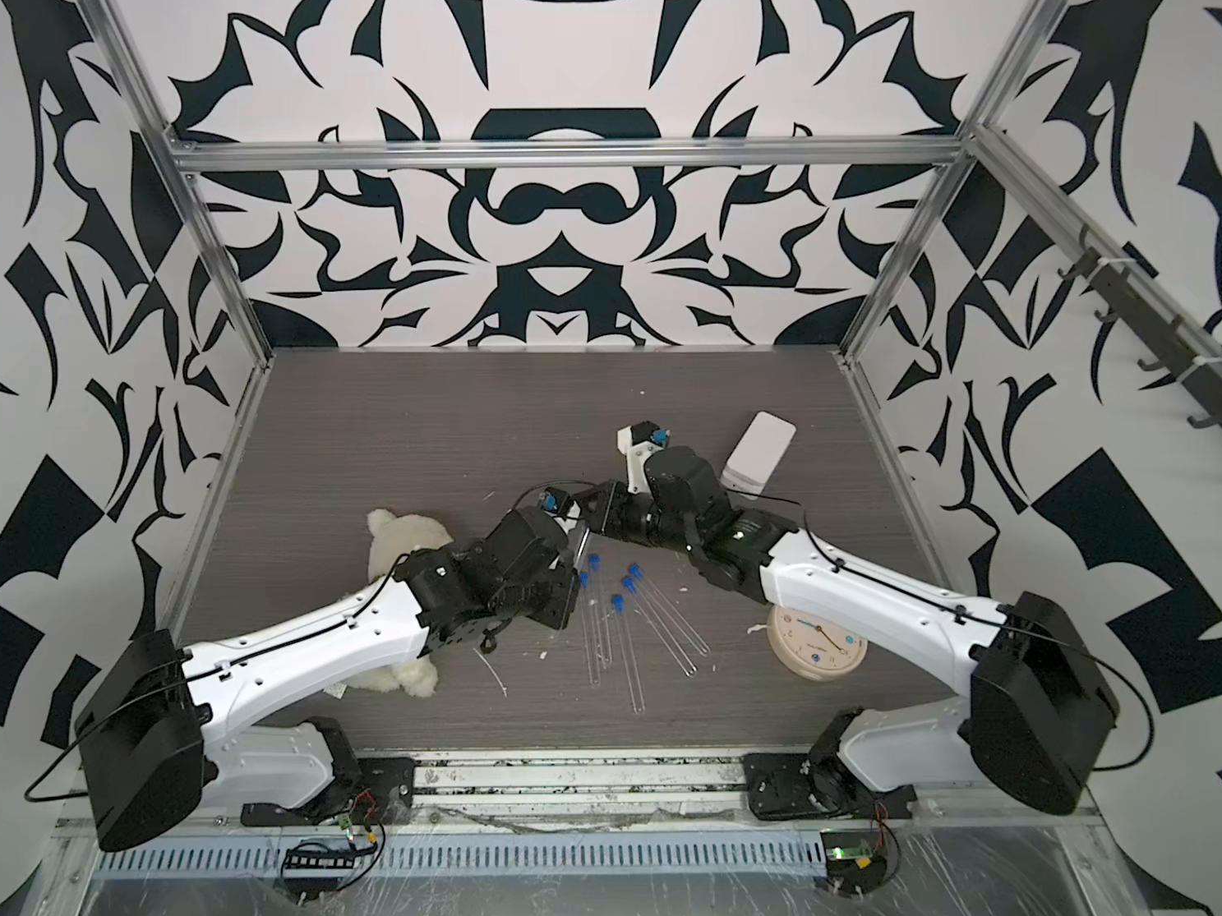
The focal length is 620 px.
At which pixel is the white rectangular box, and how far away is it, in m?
(764, 441), 1.036 m
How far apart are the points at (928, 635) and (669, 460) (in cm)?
26.3
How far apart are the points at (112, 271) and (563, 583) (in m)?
0.73
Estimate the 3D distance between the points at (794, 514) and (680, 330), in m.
0.69
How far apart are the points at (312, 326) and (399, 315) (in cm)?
17.2
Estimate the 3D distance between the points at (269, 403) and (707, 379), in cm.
84.4
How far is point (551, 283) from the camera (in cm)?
116.0
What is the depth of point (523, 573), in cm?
60.0
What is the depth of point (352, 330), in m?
1.24
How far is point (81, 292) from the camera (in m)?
0.78
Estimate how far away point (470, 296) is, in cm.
117.5
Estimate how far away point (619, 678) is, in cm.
84.3
